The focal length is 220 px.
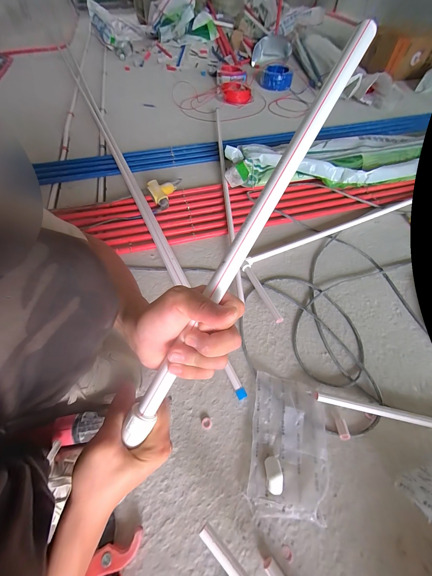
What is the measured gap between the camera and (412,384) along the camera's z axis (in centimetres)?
52.1

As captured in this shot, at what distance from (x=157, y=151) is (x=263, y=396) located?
3.595 feet

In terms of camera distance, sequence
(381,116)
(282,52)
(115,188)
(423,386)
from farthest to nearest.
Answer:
(282,52), (381,116), (115,188), (423,386)

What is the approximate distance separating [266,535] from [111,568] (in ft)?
0.865

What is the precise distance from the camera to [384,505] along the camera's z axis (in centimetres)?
41.2

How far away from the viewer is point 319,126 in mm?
220

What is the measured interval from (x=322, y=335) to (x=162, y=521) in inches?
20.66

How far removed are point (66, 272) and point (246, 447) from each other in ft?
1.630

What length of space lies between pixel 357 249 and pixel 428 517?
64.5 cm

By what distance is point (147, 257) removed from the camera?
728mm

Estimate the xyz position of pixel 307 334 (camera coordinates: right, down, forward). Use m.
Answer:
(0.246, 0.127, 0.585)

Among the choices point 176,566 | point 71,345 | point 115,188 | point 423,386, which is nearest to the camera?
point 71,345

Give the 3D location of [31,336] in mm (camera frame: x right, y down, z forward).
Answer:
(-122, 32, 144)

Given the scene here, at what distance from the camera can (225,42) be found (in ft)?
5.506

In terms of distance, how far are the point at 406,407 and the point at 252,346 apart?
36.6cm

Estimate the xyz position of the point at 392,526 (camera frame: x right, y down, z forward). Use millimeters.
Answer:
(322, 437, 397)

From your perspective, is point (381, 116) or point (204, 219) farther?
point (381, 116)

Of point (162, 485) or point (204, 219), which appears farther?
point (204, 219)

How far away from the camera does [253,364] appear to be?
545 mm

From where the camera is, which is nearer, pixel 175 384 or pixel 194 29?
pixel 175 384

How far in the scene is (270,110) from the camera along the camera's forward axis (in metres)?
1.322

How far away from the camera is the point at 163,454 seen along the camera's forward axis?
0.228m

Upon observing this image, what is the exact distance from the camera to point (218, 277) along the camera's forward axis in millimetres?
221
